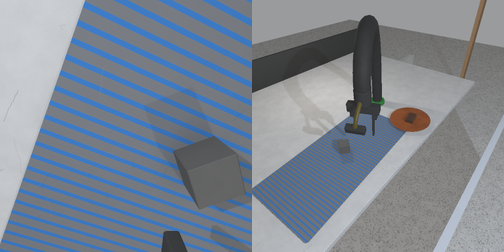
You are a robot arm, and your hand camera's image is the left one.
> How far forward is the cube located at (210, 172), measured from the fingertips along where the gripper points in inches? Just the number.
4.6
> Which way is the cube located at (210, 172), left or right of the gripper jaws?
right
